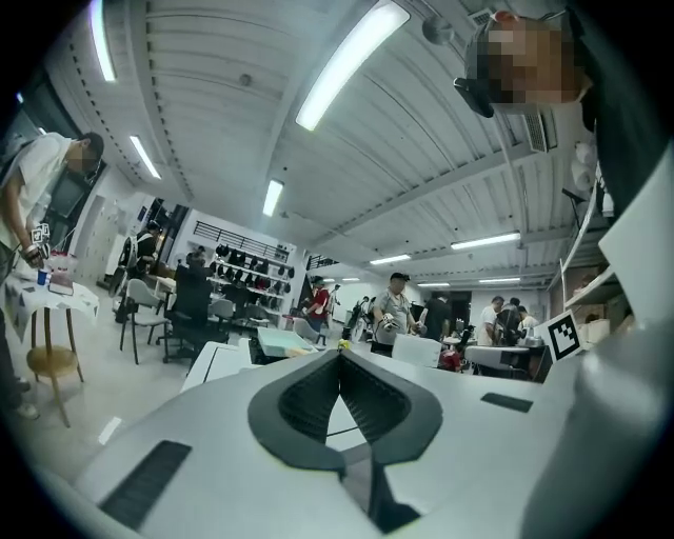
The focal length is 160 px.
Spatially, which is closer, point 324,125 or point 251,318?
point 324,125

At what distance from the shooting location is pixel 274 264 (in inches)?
144.05

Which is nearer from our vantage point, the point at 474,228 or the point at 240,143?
the point at 240,143

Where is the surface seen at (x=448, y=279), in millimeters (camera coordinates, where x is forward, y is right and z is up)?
(4347, 3486, -190)

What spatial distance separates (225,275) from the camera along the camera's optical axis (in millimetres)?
2993

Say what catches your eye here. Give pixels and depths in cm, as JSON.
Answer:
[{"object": "white table", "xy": [215, 364], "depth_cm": 42.1}]

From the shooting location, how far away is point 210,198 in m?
3.085

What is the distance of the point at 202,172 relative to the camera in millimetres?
2193

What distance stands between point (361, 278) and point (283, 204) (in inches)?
119.58

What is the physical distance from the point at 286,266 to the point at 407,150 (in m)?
3.355

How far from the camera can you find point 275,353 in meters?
0.420

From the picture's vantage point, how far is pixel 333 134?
146.0 cm

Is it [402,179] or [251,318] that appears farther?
[251,318]

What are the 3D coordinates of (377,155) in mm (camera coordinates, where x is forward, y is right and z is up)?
(1635, 505, 1432)

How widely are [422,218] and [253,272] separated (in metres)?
3.579

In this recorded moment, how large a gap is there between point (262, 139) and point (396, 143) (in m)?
1.654

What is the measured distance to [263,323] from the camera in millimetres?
3221

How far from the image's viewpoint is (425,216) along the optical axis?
2479 millimetres
